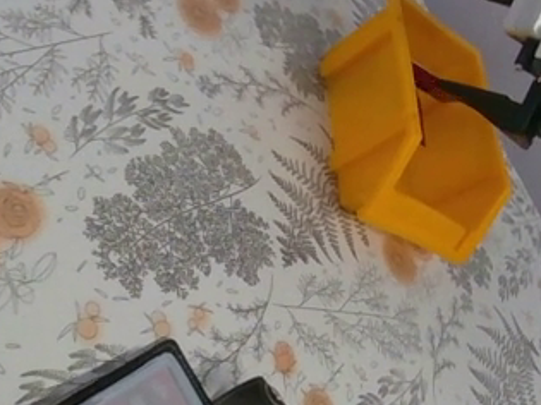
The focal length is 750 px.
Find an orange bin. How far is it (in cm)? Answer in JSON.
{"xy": [409, 134], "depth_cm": 49.7}
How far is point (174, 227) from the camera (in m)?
0.433
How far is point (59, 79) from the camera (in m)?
0.416
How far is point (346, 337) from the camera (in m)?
0.499
